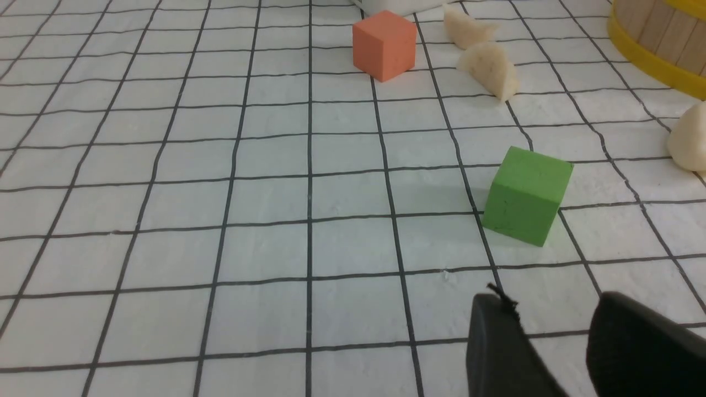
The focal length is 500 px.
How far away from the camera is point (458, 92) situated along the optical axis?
384 millimetres

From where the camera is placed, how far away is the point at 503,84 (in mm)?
369

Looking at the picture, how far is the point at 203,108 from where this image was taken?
369mm

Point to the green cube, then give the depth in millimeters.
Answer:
[527,195], 257 millimeters

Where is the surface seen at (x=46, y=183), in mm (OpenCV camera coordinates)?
(-192, -13, 310)

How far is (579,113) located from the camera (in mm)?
365

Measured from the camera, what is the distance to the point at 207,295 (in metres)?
0.252

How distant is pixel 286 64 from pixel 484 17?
0.658 feet

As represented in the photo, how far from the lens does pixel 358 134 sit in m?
0.347

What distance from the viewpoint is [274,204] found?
0.298 meters

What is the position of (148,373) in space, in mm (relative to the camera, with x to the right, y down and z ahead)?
(-93, 75, 223)

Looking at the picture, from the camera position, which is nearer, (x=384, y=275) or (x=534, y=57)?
(x=384, y=275)

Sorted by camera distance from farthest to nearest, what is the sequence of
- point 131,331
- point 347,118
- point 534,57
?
1. point 534,57
2. point 347,118
3. point 131,331

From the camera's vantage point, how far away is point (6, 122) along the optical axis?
357 millimetres

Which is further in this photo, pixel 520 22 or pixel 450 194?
pixel 520 22

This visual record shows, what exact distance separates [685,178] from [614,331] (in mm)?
261

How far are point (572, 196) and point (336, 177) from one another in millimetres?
145

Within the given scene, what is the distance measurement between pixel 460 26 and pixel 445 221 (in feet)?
0.703
